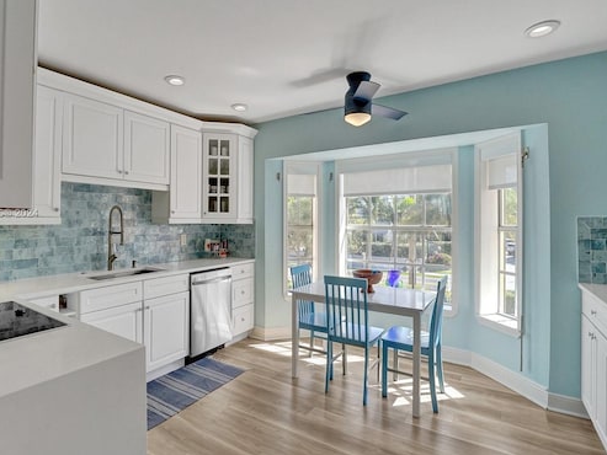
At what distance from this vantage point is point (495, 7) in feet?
6.38

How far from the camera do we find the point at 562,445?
2.33 metres

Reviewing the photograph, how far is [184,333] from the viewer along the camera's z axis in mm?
3219

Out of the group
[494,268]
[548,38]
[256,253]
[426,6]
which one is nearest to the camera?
[426,6]

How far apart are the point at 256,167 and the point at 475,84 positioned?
2.34 metres

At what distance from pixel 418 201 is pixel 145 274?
9.08 ft

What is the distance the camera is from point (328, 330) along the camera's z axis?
2.97 m

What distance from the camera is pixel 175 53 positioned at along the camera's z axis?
2.30 metres

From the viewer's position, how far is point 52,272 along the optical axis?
271cm

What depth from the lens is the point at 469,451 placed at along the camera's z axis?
2231 mm

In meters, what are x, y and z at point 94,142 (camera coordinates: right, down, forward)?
(-1.72, -0.70, 2.69)

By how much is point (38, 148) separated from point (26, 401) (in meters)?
2.11

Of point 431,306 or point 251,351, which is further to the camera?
point 251,351

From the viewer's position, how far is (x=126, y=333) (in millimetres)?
2714

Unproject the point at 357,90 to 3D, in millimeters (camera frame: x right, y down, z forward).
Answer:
(378, -989, 2508)

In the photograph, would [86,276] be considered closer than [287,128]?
Yes

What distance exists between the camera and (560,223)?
2.65m

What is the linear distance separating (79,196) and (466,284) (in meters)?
3.68

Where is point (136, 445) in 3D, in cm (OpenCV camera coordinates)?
(-59, 76, 121)

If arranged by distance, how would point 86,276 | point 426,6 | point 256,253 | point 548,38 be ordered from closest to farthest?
point 426,6
point 548,38
point 86,276
point 256,253

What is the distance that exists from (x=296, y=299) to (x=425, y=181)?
181cm

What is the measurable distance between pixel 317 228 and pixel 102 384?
3.24 m

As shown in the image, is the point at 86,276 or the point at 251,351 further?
the point at 251,351
